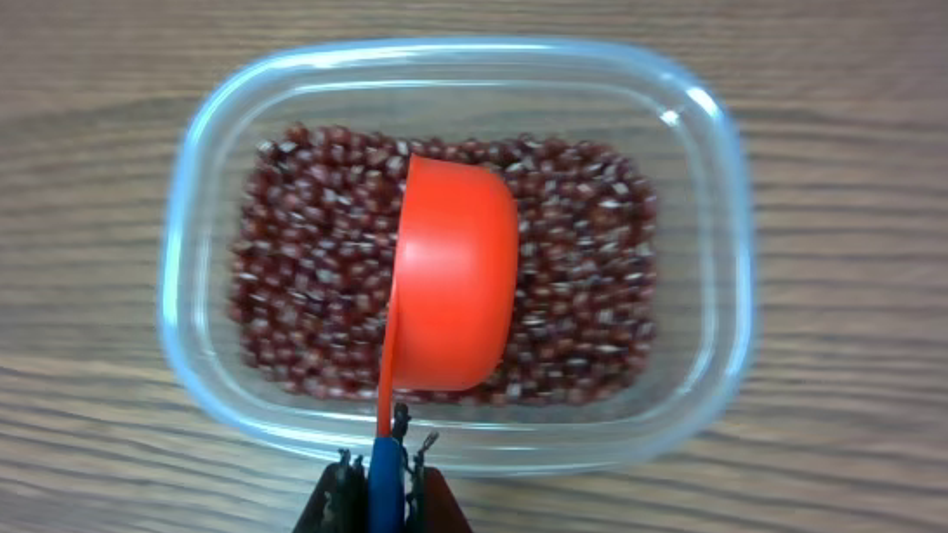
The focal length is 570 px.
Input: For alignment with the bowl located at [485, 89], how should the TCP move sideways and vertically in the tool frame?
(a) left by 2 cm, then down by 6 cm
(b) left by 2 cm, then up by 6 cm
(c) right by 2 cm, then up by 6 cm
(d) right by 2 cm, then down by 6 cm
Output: (c) right by 2 cm, then up by 6 cm
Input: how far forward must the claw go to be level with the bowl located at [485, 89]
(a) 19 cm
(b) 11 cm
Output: (b) 11 cm
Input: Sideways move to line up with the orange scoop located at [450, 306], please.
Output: right by 1 cm
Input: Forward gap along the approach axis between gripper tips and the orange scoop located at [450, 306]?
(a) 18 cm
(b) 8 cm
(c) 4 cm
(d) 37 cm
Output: (c) 4 cm
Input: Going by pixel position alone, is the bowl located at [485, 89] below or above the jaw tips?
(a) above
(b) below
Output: (a) above
